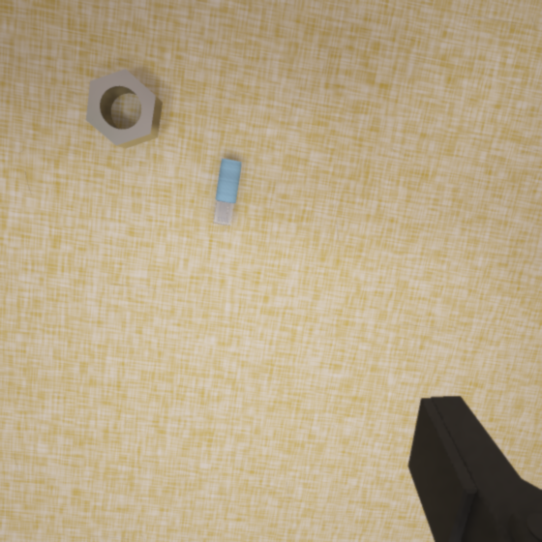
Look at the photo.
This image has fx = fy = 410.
Q: So which is further, the nut at x=105, y=100 or the spot at pixel x=240, y=505?
A: The spot at pixel x=240, y=505.
Q: how far away is the nut at x=105, y=100 from the plug at x=226, y=191
Answer in centimetres.
A: About 9.1 cm.
Q: Find the depth of the plug at x=226, y=191. Answer in centimetres.
A: About 26.5 cm.
Q: Please tell me the depth of the spot at pixel x=268, y=249 as seen from the camera. Answer in centimetres.
A: About 28.6 cm.
